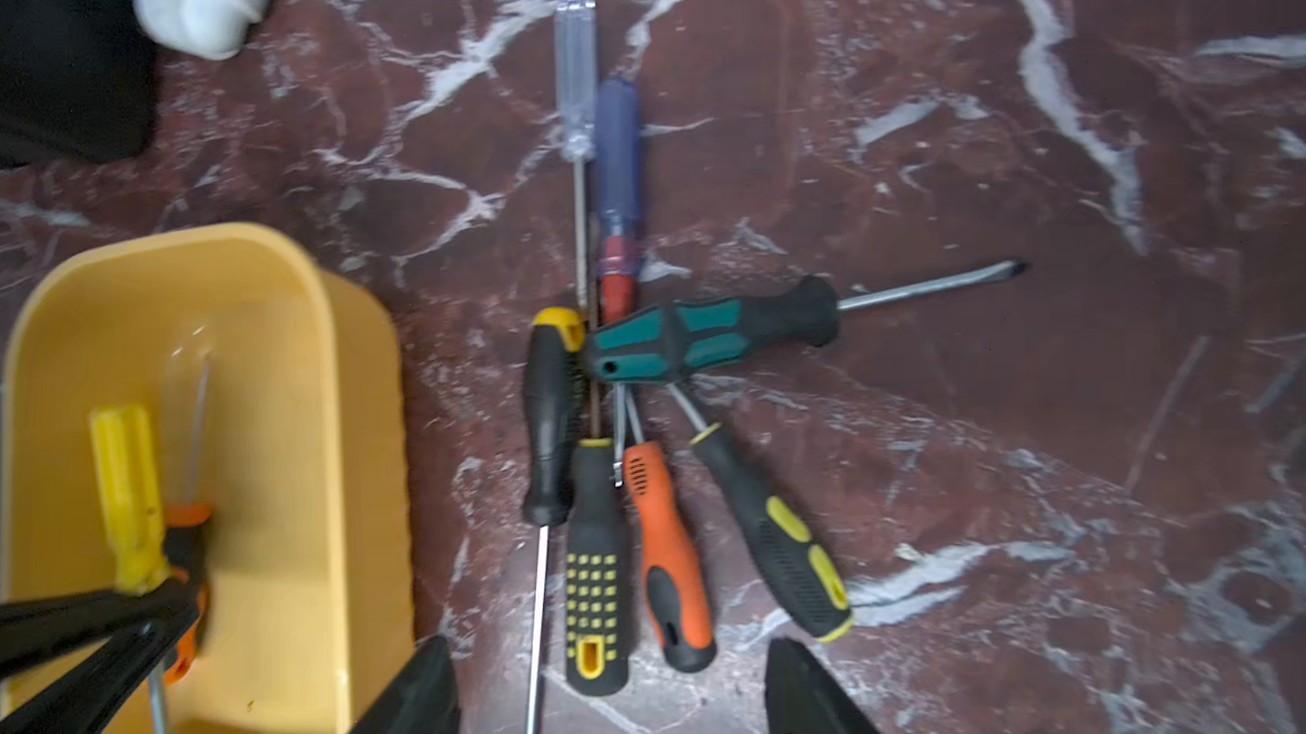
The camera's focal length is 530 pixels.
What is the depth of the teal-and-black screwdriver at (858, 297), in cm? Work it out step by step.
True span ~ 17.5 cm
Edges: (584, 363), (1015, 260)
Span in the image = sqrt((1015 - 584)**2 + (363 - 260)**2) = 443 px
Distance from the camera = focal length * true span / span in the image = 530 * 17.5 / 443 = 20.9 cm
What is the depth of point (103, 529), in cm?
25.3
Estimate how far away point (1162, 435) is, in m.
0.20
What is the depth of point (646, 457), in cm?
22.0
